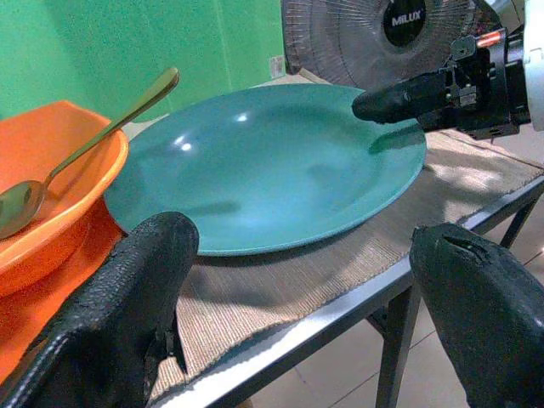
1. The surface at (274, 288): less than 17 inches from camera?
Yes.
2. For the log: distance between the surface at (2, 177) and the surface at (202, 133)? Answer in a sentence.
The surface at (2, 177) and the surface at (202, 133) sit about 6.3 inches from each other.
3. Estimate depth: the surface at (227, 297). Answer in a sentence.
Relative to the camera, the surface at (227, 297) sits at a depth of 7.7 inches.
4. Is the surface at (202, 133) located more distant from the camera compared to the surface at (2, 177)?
Yes.
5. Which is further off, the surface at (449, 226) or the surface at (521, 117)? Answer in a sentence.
Comparing the surface at (521, 117) and the surface at (449, 226), the more distant object is the surface at (521, 117).
